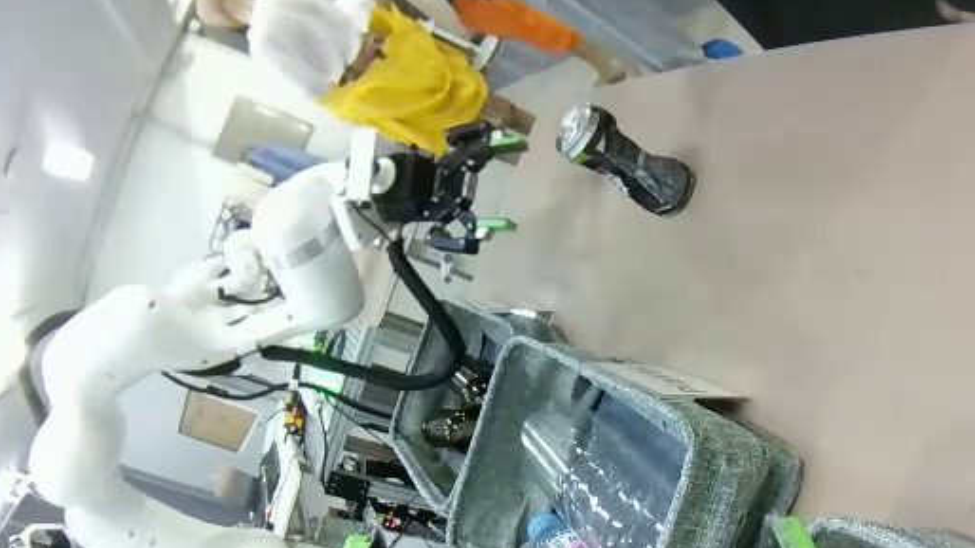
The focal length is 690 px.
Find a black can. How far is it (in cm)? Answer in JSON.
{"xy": [623, 162], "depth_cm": 60.5}
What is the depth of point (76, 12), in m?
2.588
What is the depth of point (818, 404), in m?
0.446
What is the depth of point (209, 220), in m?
4.749
